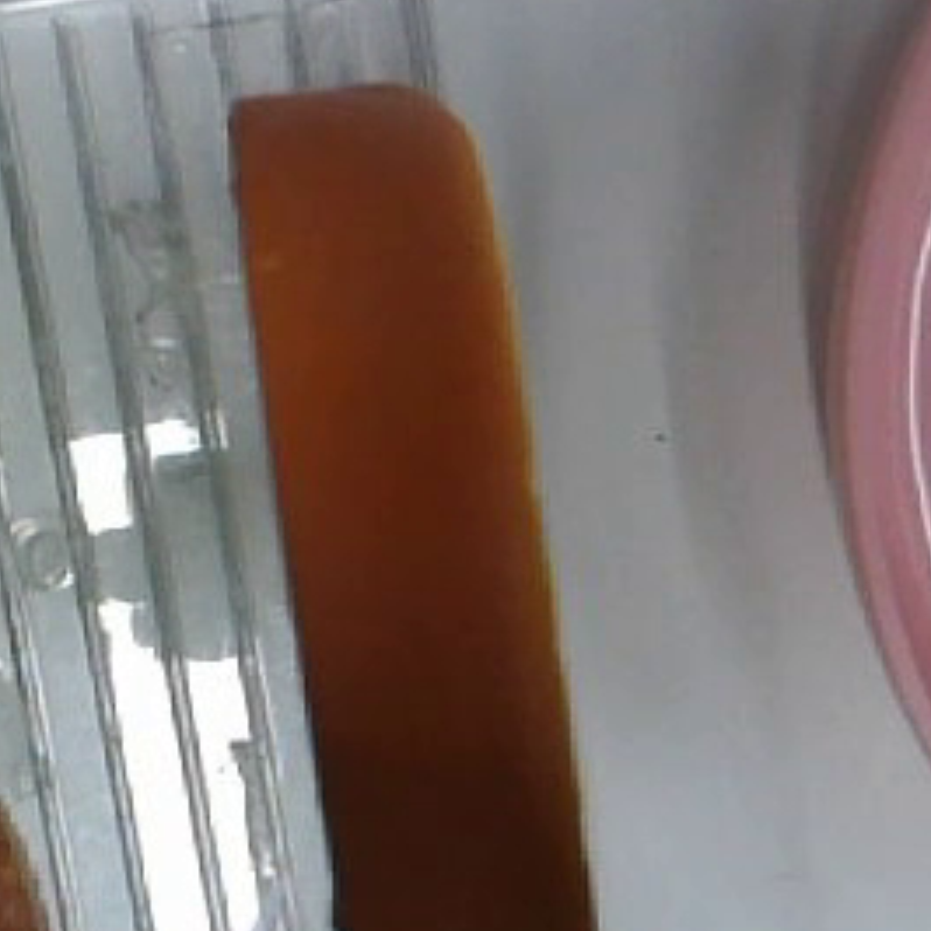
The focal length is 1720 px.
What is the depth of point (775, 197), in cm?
25.3
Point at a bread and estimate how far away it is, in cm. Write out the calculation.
Pixel: (369, 243)
Edges: (307, 682), (553, 647)
Size in pixels = √((553 - 307)² + (682 - 647)²) = 248 px
Physical size ≈ 1.8 cm
Distance = focal length · physical size / size in pixels = 1720 · 1.8 / 248 = 12.5 cm
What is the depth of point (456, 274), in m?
0.122
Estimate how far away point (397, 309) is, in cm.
11.9
